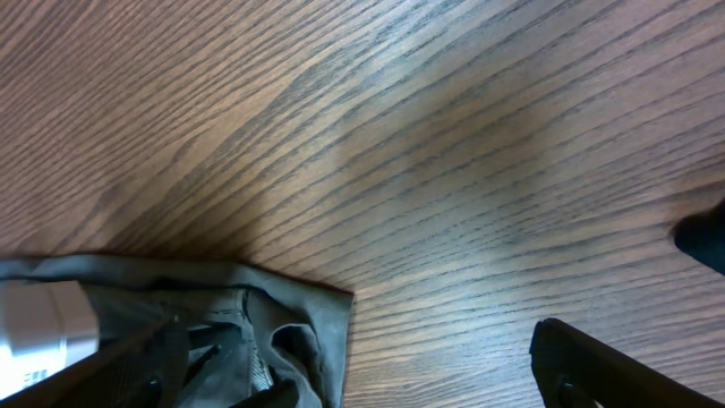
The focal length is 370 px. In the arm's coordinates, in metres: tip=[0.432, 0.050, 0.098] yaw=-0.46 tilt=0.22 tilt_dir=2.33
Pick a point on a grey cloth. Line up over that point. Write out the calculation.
Grey cloth: pixel (290, 315)
Where the gripper would land: (402, 202)
Error right in the picture: about -0.062 m
Error up in the picture: about -0.074 m
Picture right, in the arm's axes = (cos(yaw), sin(yaw)) = (cos(-0.46), sin(-0.46)) = (0.896, -0.444)
Picture up, in the arm's axes = (-sin(yaw), cos(yaw)) = (0.444, 0.896)
Move = error right * picture right + error up * picture up = -0.062 * (0.896, -0.444) + (-0.074) * (0.444, 0.896) = (-0.088, -0.039) m
New position = tip + move = (0.432, 0.050) + (-0.088, -0.039) = (0.344, 0.011) m
Distance to move = sqrt((-0.088)^2 + (-0.039)^2) = 0.096 m
Lined up before the move (within 0.02 m)? 0.096 >= 0.02, so no
